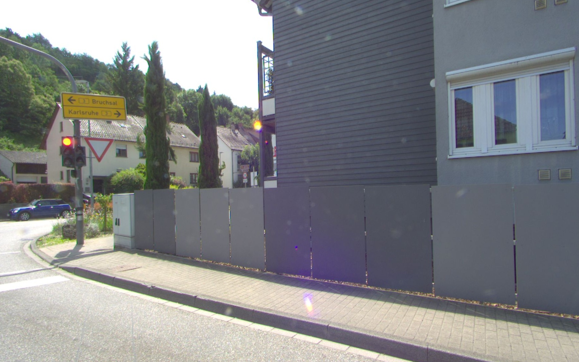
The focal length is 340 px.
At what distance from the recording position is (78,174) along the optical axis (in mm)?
34433

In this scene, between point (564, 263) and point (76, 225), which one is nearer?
point (564, 263)

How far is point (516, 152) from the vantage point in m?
5.68

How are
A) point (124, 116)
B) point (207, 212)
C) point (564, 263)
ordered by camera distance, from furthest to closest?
point (124, 116) → point (207, 212) → point (564, 263)

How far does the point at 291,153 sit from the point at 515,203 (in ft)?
19.7

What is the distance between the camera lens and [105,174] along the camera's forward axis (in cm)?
3531

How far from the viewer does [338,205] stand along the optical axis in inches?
203

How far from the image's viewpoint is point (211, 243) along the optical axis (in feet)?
21.8

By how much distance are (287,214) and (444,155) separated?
3.09 meters

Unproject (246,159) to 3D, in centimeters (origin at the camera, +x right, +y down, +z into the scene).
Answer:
(-662, -309, 5090)

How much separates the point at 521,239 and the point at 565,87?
3.21 metres

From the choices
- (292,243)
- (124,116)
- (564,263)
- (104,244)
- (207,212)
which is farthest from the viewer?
(124,116)

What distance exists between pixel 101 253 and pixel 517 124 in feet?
29.8

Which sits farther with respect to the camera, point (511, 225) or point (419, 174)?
point (419, 174)

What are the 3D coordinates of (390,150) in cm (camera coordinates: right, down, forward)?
(236, -68, 793)

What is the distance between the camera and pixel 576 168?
527 cm

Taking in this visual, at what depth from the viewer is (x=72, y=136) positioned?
3530 cm

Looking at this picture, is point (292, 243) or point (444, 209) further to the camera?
point (292, 243)

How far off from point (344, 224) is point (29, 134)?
230ft

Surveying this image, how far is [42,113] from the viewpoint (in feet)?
222

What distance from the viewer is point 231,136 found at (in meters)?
55.6

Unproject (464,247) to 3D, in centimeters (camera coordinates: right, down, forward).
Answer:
(220, 81, 429)

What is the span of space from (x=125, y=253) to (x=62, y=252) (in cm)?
219
